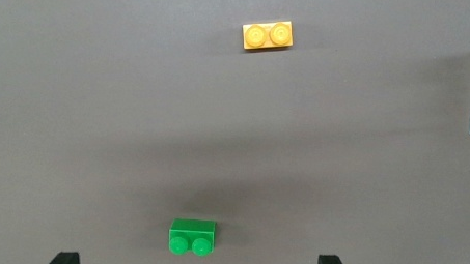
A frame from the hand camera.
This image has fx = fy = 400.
To bring the yellow block seen at (275, 34) horizontally closer to the green two-stud brick seen at (192, 235), is moving it leftward in the image the wrong way?
[A] no
[B] yes
Answer: A
In the camera image, if the gripper moves a little to the right, is it moving away from or toward the yellow block seen at (275, 34)?
[A] away from
[B] toward
Answer: B
